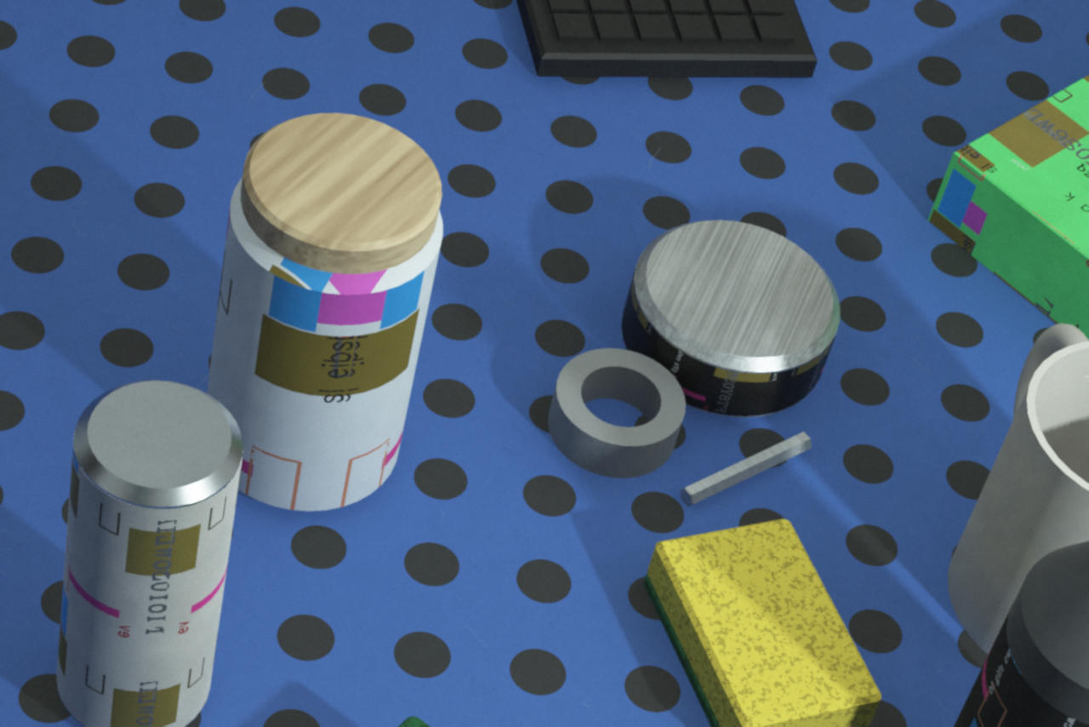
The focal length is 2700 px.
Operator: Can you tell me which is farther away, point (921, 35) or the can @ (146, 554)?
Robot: Point (921, 35)
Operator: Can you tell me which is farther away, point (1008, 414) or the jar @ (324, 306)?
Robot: Point (1008, 414)
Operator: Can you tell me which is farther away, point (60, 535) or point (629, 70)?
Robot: Point (629, 70)
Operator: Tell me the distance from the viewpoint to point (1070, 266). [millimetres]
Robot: 1133 millimeters
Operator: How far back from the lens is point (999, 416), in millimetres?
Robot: 1110 millimeters
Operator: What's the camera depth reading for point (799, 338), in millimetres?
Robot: 1071 millimeters
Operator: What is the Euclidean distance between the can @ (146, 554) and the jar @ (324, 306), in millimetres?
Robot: 120 millimeters
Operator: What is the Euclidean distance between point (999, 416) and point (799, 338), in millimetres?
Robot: 100 millimeters
